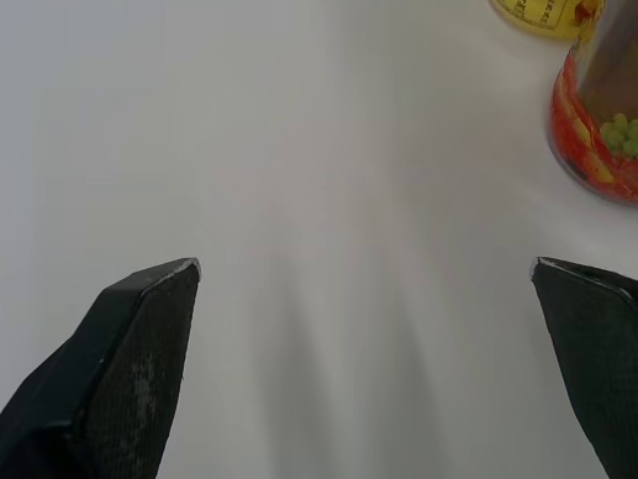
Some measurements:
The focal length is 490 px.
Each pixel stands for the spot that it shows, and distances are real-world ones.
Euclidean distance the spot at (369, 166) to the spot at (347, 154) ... 1.0 cm
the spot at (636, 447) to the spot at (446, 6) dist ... 18.0 cm
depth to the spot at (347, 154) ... 18.0 cm
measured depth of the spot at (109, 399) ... 6.2 cm
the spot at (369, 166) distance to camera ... 17.7 cm
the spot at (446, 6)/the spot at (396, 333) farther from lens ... the spot at (446, 6)
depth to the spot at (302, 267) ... 16.8 cm
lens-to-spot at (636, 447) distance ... 6.9 cm
